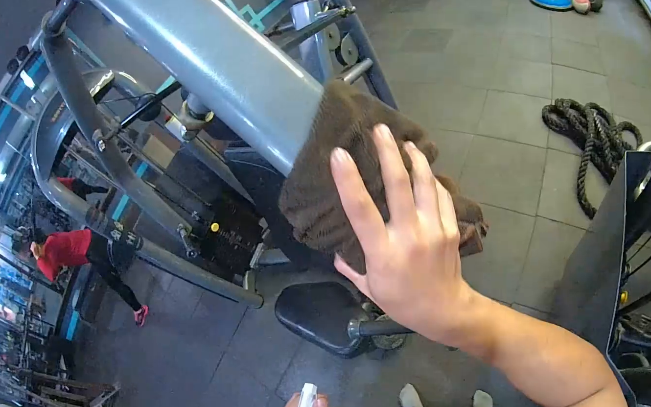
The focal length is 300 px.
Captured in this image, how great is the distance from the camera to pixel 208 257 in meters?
1.647

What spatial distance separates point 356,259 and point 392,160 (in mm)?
81

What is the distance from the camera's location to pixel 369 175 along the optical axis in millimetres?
219

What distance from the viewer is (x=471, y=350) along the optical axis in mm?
210

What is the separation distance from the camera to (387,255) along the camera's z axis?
0.209 m

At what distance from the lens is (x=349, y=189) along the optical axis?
0.684ft

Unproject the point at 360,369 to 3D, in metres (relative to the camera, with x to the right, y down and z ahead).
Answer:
(0.157, 0.807, 1.309)

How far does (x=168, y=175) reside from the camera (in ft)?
4.914

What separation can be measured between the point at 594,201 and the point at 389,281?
163.0 centimetres

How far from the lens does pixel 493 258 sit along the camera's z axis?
1.344 metres

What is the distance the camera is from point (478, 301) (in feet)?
0.734

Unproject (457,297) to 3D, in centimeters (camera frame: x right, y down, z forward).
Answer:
(10.6, 7.6, 21.9)

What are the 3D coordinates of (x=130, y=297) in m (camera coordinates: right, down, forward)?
(-1.818, 0.820, 2.252)

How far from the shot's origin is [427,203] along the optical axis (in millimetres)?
220
